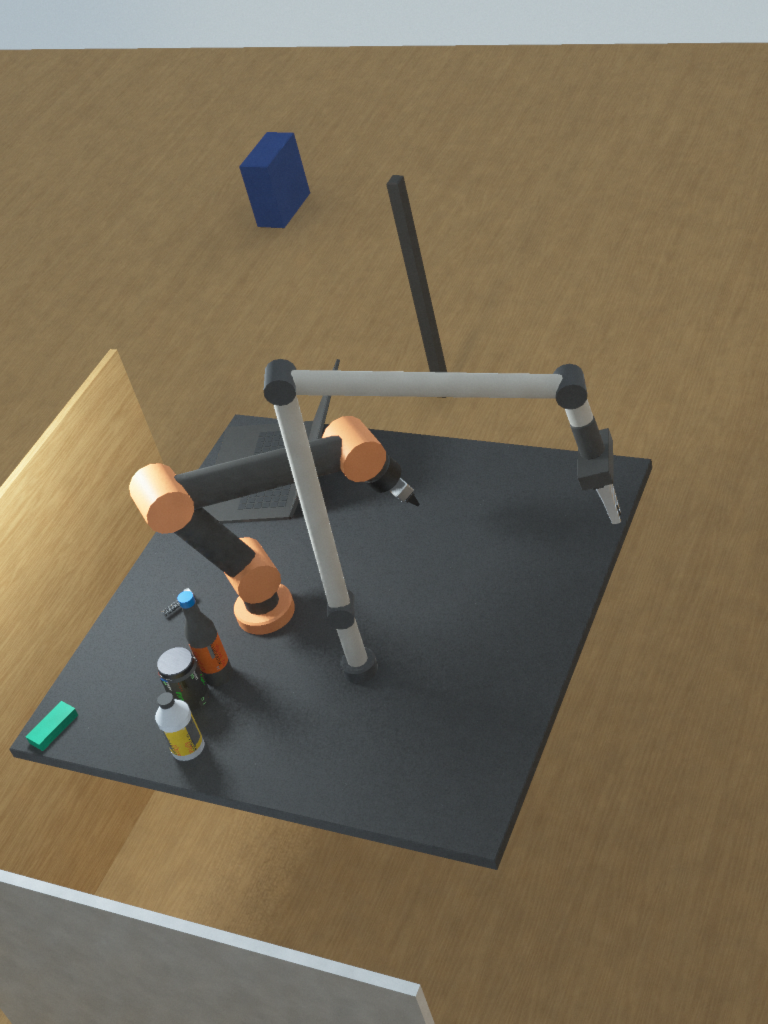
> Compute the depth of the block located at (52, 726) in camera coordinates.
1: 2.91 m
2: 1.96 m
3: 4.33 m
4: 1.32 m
1
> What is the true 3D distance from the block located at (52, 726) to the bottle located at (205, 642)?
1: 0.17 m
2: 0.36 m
2
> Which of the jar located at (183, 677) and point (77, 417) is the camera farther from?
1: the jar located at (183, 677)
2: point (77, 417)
2
